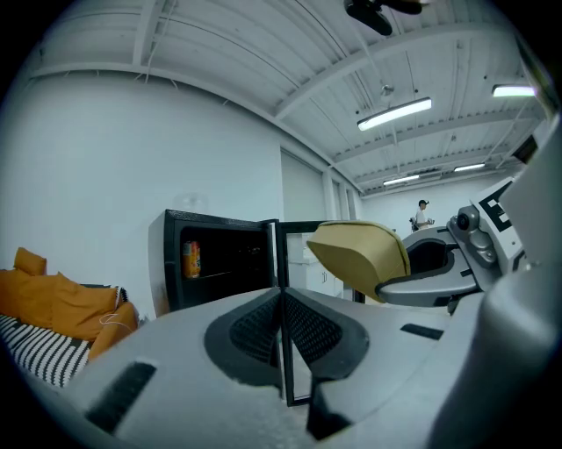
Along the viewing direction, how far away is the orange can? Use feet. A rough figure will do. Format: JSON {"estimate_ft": 1}
